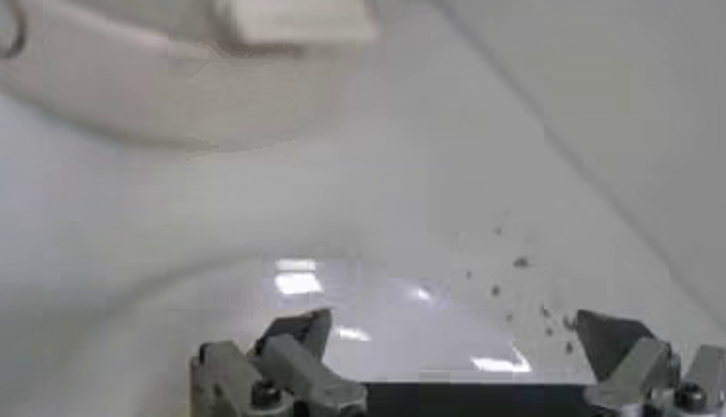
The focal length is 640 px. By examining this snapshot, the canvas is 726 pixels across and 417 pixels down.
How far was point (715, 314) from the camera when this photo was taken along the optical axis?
19.87 inches

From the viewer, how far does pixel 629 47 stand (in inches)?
20.74

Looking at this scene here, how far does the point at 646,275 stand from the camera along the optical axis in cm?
50.0

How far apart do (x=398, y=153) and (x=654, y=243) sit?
24.0 cm

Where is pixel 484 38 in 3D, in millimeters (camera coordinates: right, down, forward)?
(114, -159, 582)

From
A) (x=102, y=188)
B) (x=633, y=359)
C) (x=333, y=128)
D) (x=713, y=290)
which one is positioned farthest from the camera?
(x=713, y=290)

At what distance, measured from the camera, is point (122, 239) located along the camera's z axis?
1.180ft

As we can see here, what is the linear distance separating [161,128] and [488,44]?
0.321m

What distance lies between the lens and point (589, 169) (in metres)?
0.550

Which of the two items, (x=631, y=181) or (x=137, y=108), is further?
(x=631, y=181)

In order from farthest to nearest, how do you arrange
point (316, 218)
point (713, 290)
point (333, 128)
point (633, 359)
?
1. point (713, 290)
2. point (333, 128)
3. point (316, 218)
4. point (633, 359)

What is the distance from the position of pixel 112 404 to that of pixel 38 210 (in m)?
0.113

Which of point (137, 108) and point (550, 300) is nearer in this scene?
point (137, 108)

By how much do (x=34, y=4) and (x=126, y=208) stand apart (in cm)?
11.4

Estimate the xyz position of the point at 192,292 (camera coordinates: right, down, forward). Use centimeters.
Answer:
(-8.8, 4.3, 34.9)

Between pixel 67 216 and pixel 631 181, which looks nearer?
pixel 67 216

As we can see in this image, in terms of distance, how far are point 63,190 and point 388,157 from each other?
0.207 meters

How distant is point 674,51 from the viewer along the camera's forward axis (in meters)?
0.492

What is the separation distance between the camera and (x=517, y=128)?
0.532 meters

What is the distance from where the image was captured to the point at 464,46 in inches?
22.21

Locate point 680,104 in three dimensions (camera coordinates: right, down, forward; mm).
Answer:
(261, -85, 499)

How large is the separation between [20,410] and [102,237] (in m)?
0.094

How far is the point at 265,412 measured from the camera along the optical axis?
0.148 metres
